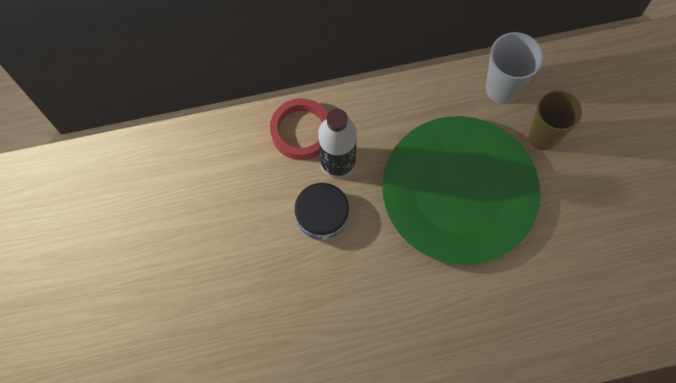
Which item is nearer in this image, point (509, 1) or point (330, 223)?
point (330, 223)

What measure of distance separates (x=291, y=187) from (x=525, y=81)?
15.84 inches

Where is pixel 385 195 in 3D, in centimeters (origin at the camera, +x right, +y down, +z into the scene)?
(7.5, 0.7, 121.9)

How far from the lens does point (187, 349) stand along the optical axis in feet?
3.801

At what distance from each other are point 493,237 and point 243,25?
32.30 inches

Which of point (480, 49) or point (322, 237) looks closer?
point (322, 237)

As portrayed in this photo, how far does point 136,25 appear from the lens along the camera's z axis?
1.637m

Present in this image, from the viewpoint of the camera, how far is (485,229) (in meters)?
1.211

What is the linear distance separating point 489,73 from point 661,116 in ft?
0.998

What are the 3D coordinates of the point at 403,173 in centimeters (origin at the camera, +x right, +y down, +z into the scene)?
(10.5, -2.9, 123.6)

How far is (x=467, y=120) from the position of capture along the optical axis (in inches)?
49.64

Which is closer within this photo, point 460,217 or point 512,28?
point 460,217

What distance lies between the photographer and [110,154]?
1.263m

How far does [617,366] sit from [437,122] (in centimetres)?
46.3

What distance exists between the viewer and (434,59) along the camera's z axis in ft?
6.823

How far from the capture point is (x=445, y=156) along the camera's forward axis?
125.2cm

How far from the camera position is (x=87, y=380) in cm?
114.5
